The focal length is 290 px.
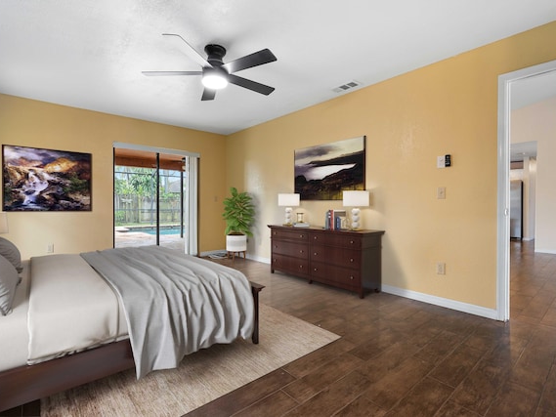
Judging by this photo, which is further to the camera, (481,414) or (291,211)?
(291,211)

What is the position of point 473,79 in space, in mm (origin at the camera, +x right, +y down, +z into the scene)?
(2081, -1378, 3194)

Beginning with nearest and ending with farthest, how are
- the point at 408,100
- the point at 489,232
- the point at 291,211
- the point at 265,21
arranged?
the point at 265,21 < the point at 489,232 < the point at 408,100 < the point at 291,211

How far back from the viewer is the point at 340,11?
8.14ft

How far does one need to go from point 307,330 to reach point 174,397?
1.33 meters

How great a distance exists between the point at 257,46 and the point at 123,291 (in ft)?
8.57

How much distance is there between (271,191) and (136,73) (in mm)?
3103

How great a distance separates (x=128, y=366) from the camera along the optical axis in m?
1.80

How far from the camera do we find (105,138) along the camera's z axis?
5.13 meters

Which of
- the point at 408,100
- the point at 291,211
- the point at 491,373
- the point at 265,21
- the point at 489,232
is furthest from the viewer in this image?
the point at 291,211

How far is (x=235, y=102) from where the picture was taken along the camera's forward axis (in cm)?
471

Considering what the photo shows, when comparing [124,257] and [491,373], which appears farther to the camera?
[124,257]

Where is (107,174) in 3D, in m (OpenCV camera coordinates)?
(-3.11, -0.62, 5.18)

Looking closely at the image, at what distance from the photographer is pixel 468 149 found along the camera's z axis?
10.6 ft

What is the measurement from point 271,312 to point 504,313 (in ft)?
7.73

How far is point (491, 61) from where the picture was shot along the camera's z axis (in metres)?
3.08

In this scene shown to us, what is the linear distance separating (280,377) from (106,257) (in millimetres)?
2125

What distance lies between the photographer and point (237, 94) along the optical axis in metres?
4.37

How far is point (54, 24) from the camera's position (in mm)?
2568

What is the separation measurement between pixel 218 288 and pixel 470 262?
2.75 m

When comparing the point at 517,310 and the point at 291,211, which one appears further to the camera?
the point at 291,211

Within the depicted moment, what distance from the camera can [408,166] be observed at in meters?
3.73

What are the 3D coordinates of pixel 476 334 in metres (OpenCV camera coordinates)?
(1.80, 1.15, 2.72)
